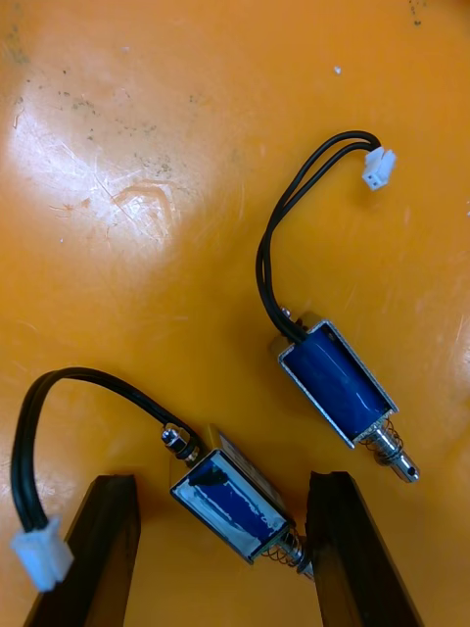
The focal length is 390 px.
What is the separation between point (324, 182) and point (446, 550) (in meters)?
0.110

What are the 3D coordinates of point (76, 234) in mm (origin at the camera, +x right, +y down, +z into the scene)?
(-37, -17, 96)

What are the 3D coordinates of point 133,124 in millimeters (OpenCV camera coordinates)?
(-23, -44, 94)

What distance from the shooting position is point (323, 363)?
3.53 inches

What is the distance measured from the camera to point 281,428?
0.342 feet

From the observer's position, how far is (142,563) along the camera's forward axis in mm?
107

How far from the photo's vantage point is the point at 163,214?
9.6 cm

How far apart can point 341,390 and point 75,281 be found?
70 mm

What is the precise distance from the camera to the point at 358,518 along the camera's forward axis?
83 mm

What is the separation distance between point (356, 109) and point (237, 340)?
0.215ft

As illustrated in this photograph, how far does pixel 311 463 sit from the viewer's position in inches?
4.16

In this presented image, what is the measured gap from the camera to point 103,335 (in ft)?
0.325

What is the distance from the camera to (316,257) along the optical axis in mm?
99

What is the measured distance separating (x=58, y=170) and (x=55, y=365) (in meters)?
0.049

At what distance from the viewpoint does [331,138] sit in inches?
3.76

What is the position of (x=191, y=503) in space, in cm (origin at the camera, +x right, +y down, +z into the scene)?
(-0.8, 4.6, 8.8)

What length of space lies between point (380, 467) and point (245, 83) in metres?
0.108

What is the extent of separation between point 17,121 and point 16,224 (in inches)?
0.97
